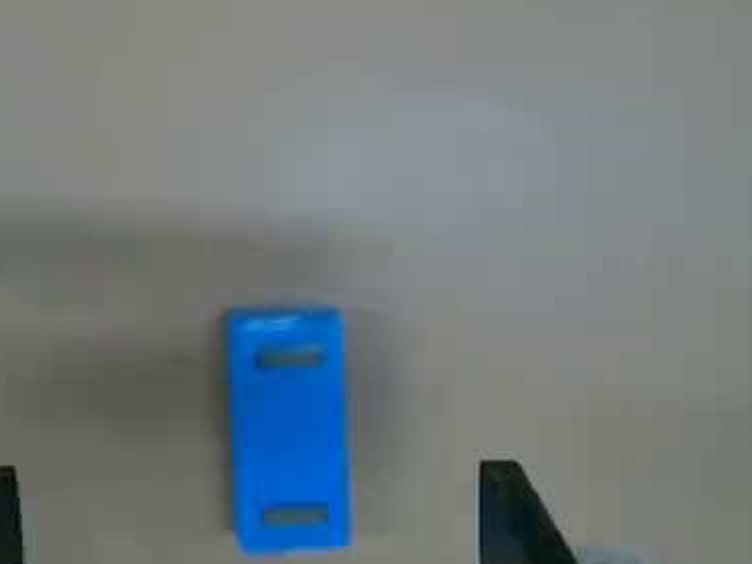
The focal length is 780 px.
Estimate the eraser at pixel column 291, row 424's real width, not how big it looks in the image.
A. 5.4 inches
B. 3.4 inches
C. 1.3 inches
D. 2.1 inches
D
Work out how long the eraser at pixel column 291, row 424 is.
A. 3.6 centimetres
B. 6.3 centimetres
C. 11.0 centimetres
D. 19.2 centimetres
C
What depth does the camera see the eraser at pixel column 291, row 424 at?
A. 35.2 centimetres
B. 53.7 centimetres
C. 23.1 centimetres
A
